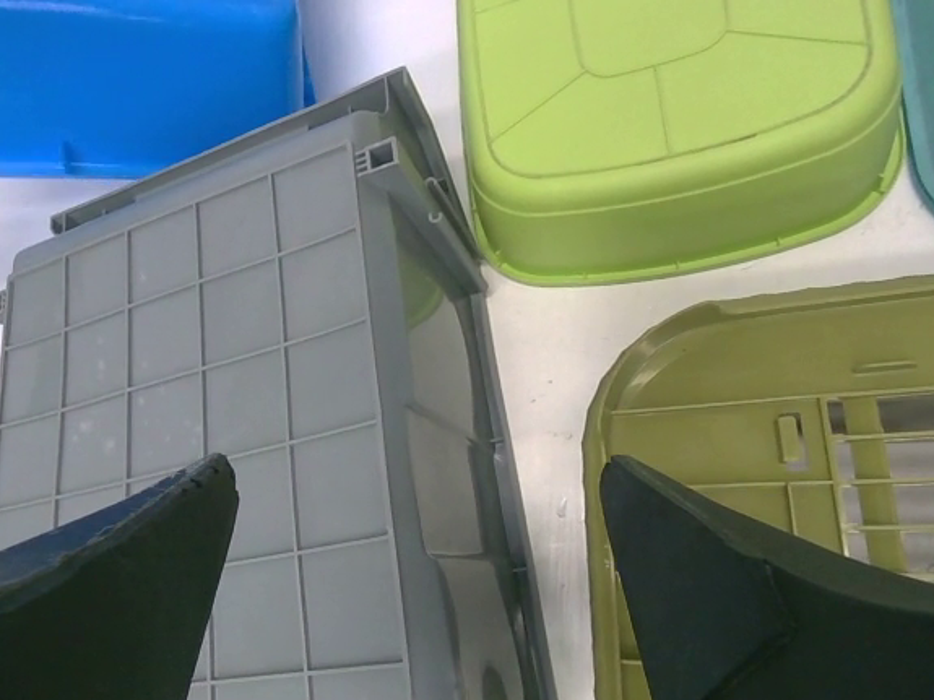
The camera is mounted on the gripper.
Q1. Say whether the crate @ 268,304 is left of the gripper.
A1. yes

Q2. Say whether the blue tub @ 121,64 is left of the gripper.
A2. yes

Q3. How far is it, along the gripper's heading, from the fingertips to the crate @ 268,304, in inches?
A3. 6.2 inches

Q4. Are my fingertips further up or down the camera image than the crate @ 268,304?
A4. down

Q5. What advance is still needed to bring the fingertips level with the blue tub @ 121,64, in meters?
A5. 0.385 meters

